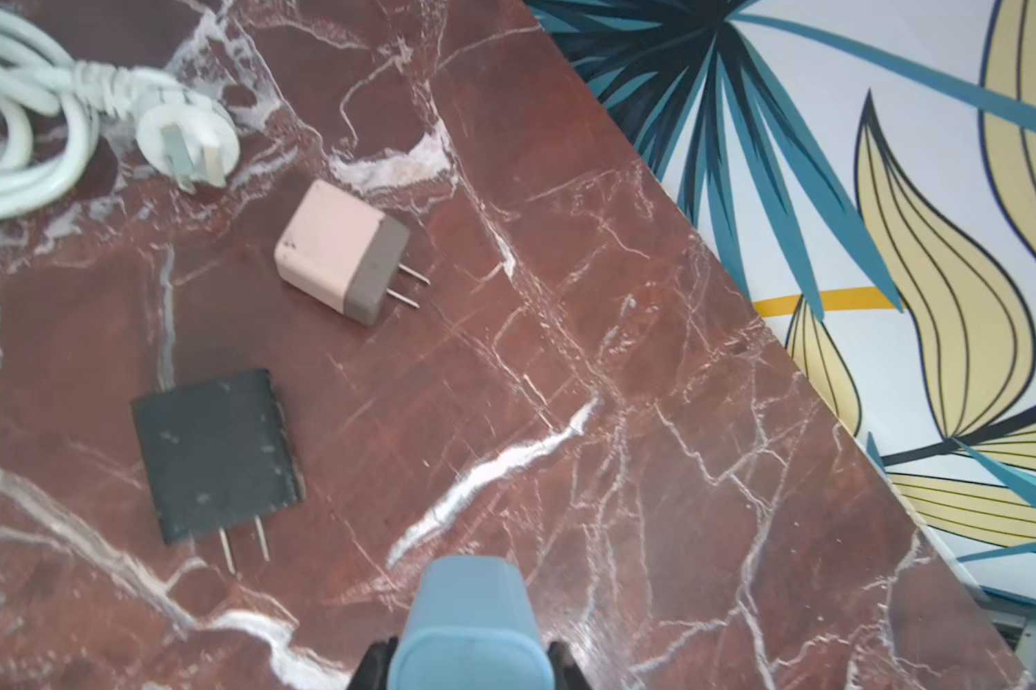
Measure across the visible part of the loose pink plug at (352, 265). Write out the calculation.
Physical size ≈ 4.4 cm
Edges: (329, 306), (384, 213)
Size in the image = sqrt((384 - 329)^2 + (306 - 213)^2) = 108 px
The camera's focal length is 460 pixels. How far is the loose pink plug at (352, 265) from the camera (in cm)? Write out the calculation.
Distance = focal length * physical size / size in the image = 460 * 4.4 / 108 = 18.7 cm
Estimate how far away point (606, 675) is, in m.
0.227
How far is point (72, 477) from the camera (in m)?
0.179
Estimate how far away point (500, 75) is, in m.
0.261
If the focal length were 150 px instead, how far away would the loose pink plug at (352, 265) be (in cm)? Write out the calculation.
Distance = focal length * physical size / size in the image = 150 * 4.4 / 108 = 6.1 cm
